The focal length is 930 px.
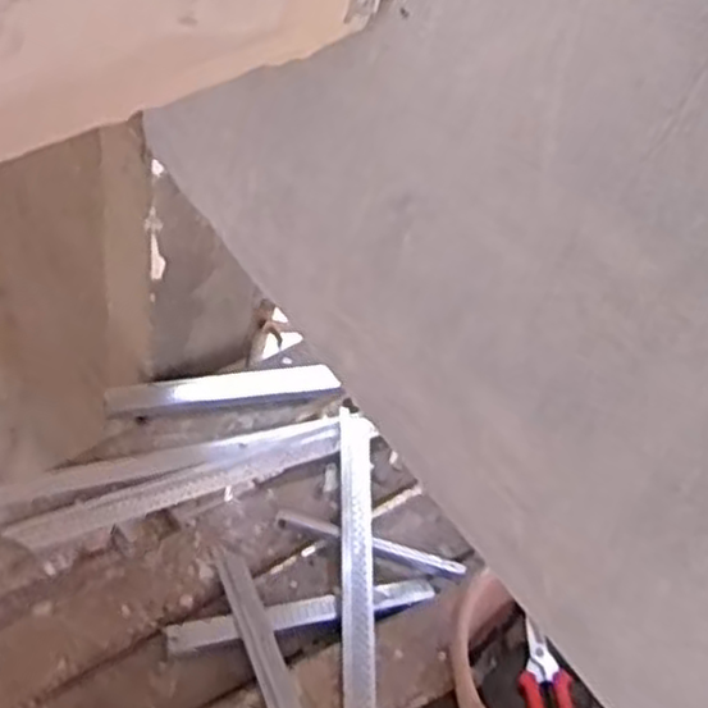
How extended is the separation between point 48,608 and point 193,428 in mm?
324

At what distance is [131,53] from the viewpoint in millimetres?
444

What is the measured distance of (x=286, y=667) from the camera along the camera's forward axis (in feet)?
3.694

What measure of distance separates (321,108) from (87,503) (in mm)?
775

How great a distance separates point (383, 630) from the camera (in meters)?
1.219

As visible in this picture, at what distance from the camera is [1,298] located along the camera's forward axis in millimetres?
1918

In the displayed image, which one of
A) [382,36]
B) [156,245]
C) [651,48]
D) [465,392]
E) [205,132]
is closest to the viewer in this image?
[651,48]

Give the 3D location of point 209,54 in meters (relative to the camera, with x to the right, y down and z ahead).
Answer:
(-0.077, -0.161, 0.483)

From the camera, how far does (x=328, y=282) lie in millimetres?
767

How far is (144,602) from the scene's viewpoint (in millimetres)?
1189

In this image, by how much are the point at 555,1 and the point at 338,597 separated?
35.16 inches

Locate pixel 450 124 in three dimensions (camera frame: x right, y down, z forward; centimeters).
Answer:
(5.7, -13.9, 56.3)

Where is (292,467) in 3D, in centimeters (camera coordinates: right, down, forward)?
(-8.8, 15.6, 131.2)

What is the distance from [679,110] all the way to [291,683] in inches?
34.03

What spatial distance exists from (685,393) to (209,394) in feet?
3.086

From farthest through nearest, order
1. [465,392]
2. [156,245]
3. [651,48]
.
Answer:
1. [156,245]
2. [465,392]
3. [651,48]

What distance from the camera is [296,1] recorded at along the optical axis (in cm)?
49.5

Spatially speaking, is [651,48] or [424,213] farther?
[424,213]

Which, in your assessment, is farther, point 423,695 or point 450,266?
point 423,695

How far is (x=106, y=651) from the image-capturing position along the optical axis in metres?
1.146

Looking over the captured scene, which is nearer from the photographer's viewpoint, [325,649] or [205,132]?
[205,132]

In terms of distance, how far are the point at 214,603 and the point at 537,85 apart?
898 mm

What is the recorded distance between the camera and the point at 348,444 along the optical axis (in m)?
1.301
